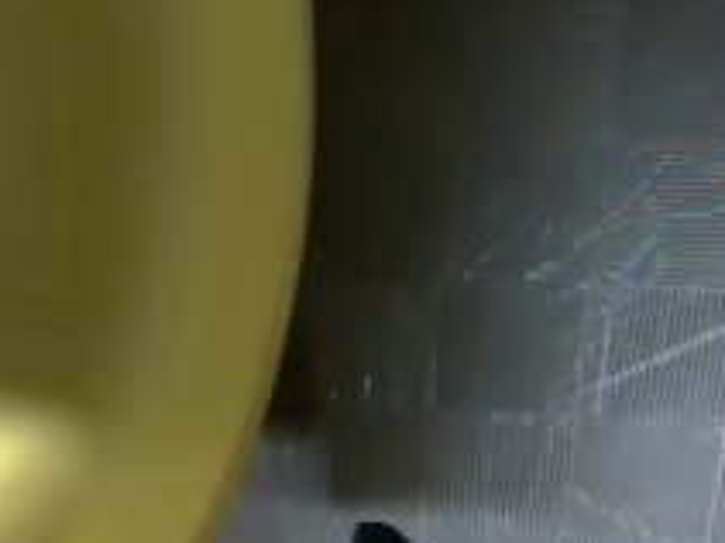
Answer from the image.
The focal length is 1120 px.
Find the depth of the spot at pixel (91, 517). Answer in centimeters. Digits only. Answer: 10.3
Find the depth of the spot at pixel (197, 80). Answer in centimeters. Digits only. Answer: 8.8
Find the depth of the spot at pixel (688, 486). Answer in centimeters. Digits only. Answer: 10.9
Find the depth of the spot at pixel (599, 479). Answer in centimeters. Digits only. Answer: 10.9
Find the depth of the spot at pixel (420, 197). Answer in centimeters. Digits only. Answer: 9.9
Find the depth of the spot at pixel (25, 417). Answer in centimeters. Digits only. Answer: 10.3
